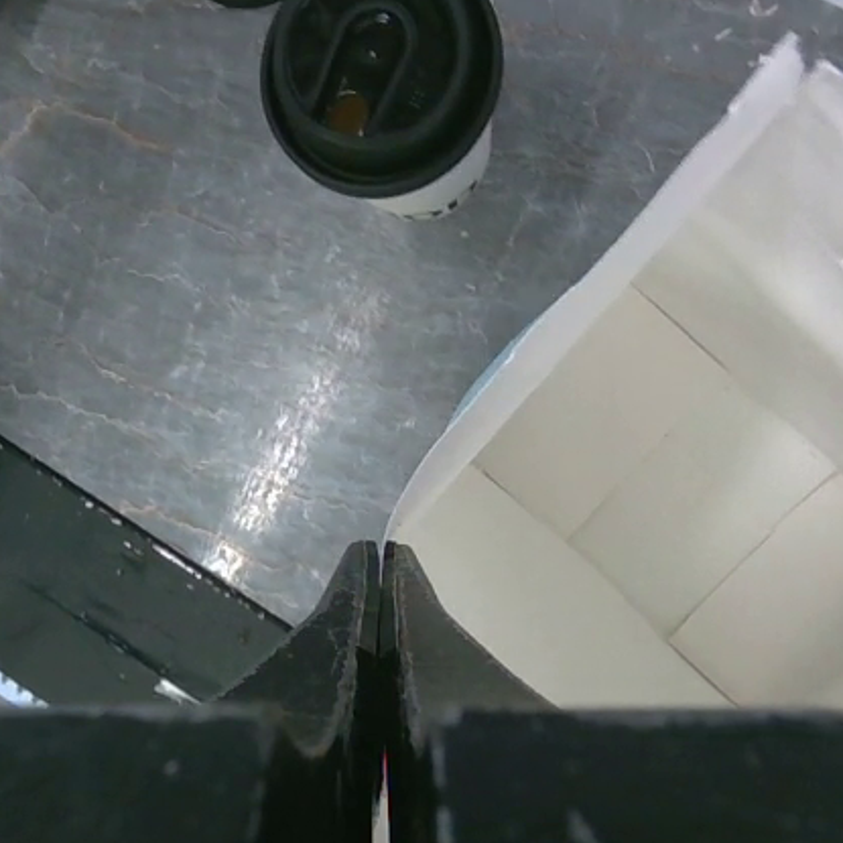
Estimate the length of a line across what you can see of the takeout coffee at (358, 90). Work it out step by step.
Actual span ≈ 8.8 cm
Opposite edges: (261, 90), (500, 90)
Span in pixels = 500 - 261 = 239 px
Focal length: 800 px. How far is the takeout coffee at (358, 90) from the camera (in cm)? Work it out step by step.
Distance = focal length × actual span / span in pixels = 800 × 8.8 / 239 = 29.5 cm
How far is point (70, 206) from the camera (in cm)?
43.2
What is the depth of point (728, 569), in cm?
35.1
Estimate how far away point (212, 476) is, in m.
0.424
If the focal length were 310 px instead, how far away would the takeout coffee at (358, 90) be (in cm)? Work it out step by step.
Distance = focal length × actual span / span in pixels = 310 × 8.8 / 239 = 11.4 cm
